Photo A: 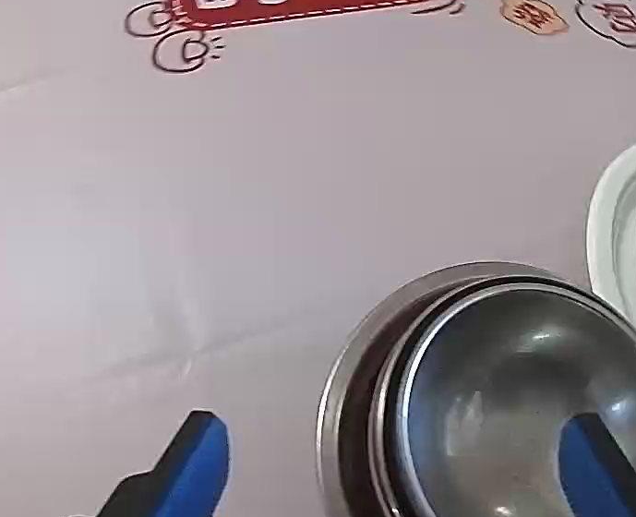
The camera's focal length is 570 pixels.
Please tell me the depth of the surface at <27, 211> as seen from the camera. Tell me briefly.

About 11.0 inches from the camera.

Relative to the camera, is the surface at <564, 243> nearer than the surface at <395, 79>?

yes

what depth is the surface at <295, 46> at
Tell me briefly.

13.9 inches, roughly.

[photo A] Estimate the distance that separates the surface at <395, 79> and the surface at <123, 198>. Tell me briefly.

Close to 7.1 inches.

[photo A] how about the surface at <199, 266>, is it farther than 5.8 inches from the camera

yes

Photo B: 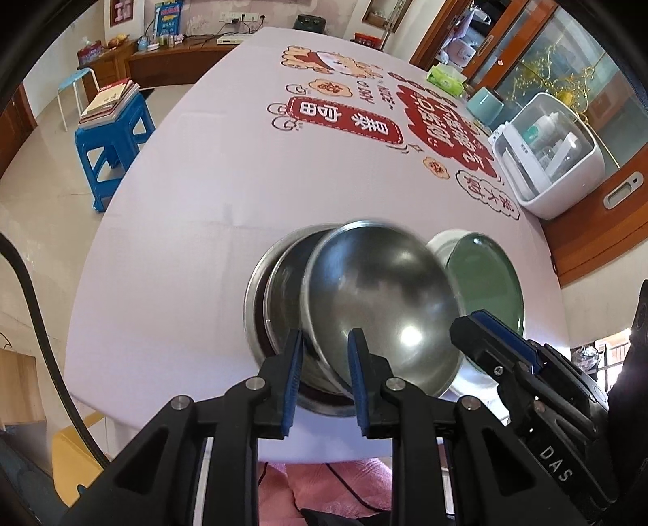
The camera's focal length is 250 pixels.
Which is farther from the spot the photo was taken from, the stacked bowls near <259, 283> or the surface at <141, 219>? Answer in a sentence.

The surface at <141, 219> is deeper.

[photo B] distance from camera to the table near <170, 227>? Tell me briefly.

Maybe 8.7 inches.

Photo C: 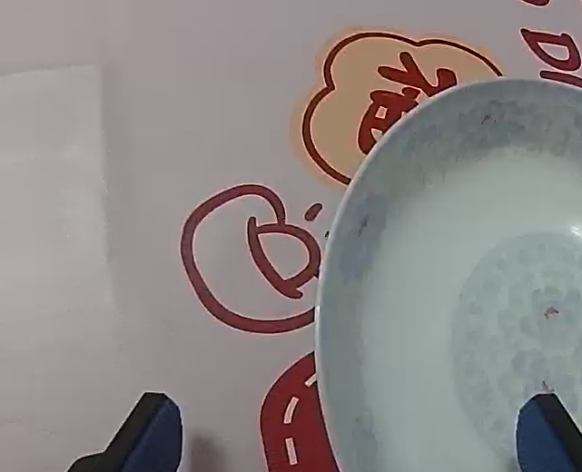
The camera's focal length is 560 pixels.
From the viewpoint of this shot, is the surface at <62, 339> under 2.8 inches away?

no

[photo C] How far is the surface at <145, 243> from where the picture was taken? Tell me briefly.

6.1 inches.

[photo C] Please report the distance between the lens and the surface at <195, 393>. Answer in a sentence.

Its depth is about 5.6 inches.

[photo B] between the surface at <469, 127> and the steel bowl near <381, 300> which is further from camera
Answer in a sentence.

The surface at <469, 127> is the more distant one.

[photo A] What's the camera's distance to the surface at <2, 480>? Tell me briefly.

8.5 inches from the camera.

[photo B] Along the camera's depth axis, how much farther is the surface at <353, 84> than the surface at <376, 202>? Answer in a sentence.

I'd say 5.3 inches.

